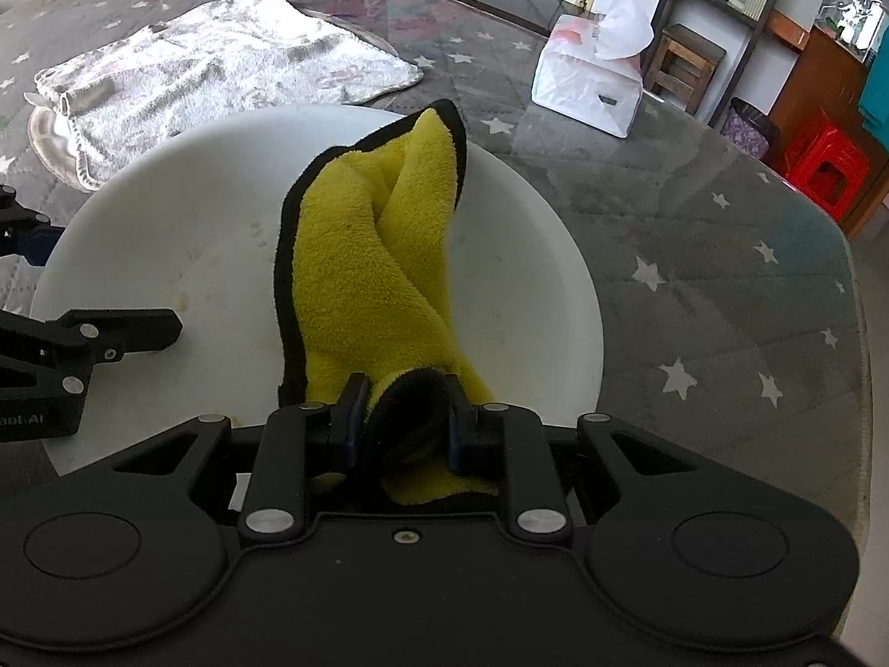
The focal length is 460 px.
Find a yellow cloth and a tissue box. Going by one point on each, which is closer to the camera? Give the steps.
Yellow cloth: at (363, 262), depth ≈ 14.0 cm
Tissue box: at (580, 86), depth ≈ 32.9 cm
Compare the depths: 14.0 < 32.9
Closer to the camera: yellow cloth
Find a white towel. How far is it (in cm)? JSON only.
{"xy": [228, 58], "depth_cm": 33.7}
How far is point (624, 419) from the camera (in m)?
0.189
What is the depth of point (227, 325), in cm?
19.0
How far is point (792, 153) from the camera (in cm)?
141.0
